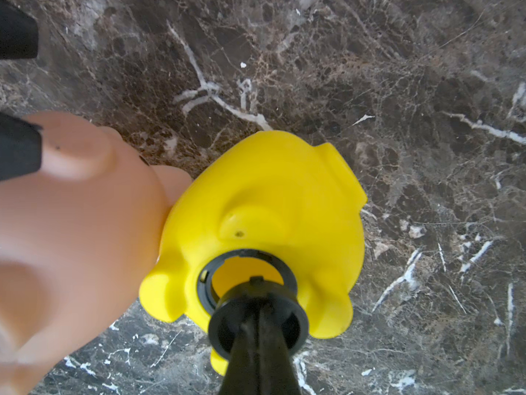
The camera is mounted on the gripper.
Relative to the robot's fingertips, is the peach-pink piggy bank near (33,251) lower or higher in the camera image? higher
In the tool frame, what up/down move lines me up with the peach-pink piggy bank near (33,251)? up: 26 millimetres
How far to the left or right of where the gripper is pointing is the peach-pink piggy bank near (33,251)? left: 83 millimetres
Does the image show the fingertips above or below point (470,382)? above
